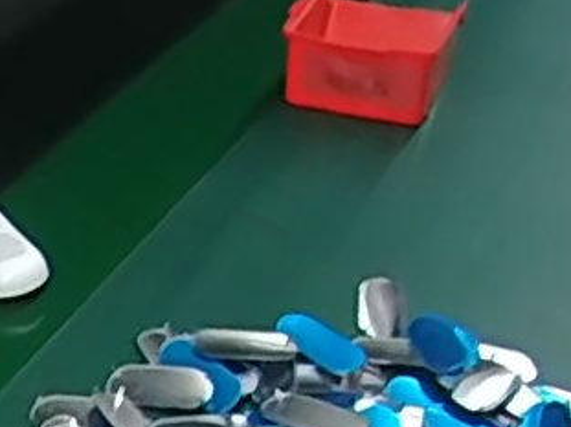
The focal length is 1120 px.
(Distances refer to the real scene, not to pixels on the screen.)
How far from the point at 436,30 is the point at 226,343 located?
0.414m

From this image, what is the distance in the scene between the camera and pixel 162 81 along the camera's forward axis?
0.879 meters

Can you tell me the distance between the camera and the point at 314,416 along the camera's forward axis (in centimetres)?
58.0

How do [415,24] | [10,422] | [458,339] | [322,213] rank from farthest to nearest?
[415,24] → [322,213] → [458,339] → [10,422]

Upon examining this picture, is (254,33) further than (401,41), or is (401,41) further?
(401,41)

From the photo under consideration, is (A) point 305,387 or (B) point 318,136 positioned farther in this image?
(B) point 318,136

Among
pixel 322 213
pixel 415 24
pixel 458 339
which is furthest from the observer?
pixel 415 24

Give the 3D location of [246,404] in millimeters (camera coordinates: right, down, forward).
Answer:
(-21, 104, 611)

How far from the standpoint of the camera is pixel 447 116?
0.900 m

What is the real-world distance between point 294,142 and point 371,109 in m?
0.062

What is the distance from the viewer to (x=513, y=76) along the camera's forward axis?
0.971 m

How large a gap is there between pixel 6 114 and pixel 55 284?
4.004 feet

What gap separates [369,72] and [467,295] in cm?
17.7

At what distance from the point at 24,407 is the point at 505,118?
0.493 metres

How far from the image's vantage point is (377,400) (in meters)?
0.602

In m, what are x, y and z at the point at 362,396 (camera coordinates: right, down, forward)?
(0.040, 0.099, 0.616)

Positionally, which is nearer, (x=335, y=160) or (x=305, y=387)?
(x=305, y=387)

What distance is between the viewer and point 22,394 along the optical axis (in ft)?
1.984

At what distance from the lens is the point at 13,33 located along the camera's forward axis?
5.885ft

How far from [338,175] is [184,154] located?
0.128 meters

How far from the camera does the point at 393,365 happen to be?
0.631 meters

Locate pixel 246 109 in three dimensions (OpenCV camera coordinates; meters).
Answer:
(-0.031, -0.082, 0.882)

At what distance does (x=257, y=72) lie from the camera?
34.39 inches
